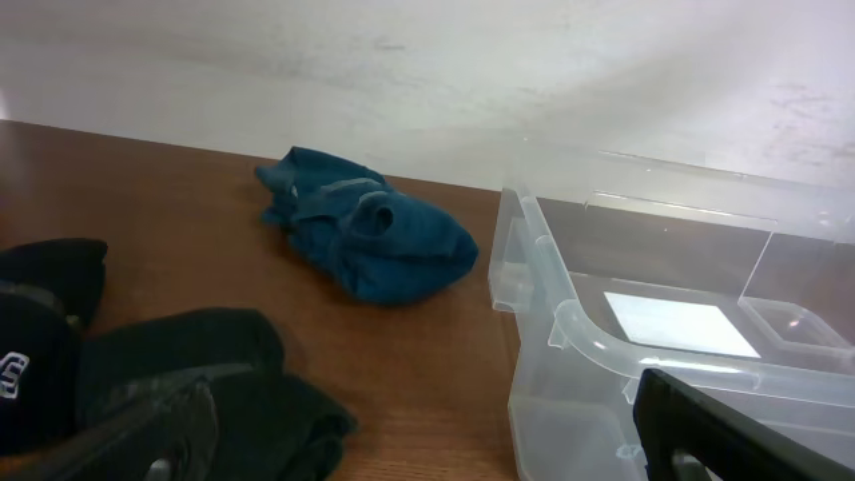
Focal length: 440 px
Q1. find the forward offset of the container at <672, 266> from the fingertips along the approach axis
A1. About 32.5cm, forward only.

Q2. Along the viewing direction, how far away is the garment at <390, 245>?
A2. It's 35.9cm away.

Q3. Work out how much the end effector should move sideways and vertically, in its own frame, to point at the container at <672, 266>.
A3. The sideways and vertical offset from the gripper's axis to the container at <672, 266> is 25.5cm right and 15.1cm down.

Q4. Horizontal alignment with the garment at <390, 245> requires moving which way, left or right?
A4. Going by the photo, left.

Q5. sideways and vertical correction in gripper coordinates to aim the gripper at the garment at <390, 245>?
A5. To center the garment at <390, 245> on the tool axis, the gripper moves 3.2cm left and 8.9cm down.

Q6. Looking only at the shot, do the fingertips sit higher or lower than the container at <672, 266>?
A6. The fingertips are lower in the shot.

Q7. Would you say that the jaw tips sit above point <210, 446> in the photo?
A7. Yes.

